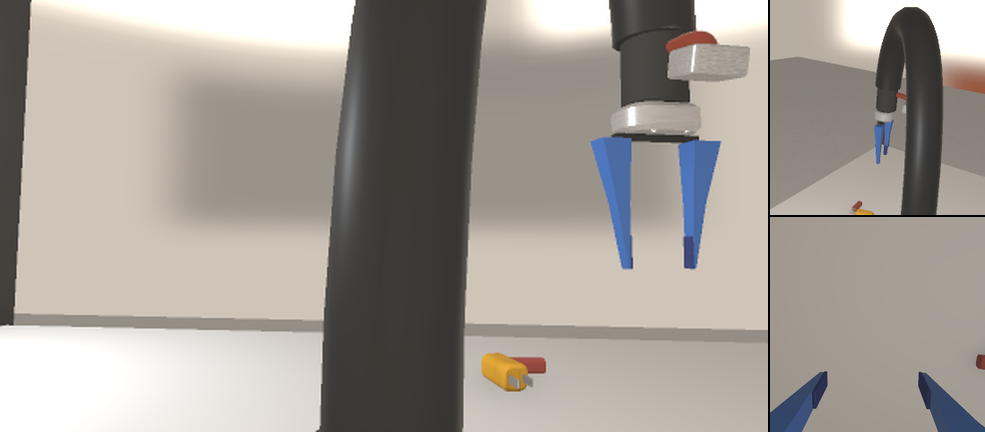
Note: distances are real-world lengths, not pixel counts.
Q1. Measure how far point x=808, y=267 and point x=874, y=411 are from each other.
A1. Roughly 6.8 inches in a straight line.

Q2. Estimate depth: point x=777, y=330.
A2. Close to 10.4 inches.

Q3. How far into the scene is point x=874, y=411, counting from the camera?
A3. Its depth is about 11.0 inches.

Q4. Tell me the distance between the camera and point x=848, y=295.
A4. Its depth is about 10.1 inches.

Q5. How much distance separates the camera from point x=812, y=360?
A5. 10.6 inches.

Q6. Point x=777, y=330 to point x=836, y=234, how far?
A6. Somewhere around 4.6 inches.

